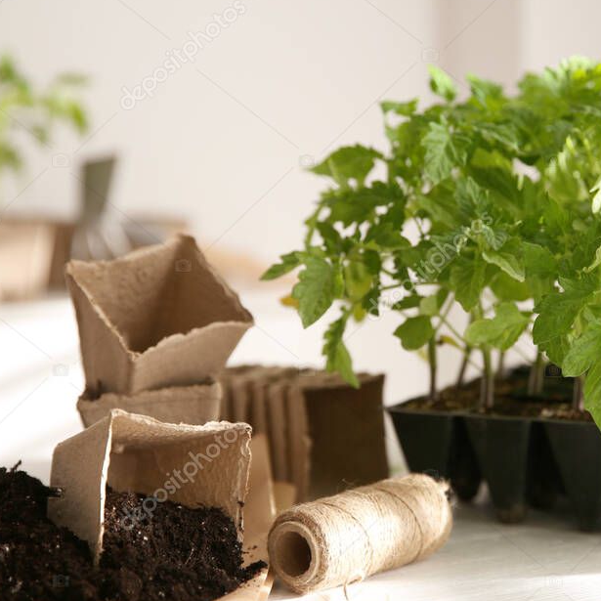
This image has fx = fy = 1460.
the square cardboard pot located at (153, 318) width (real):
79 millimeters
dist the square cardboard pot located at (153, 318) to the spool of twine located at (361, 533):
205 millimeters
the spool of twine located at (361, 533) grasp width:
44 millimeters
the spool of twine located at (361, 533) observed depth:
733 millimeters
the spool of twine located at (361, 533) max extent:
95 millimeters
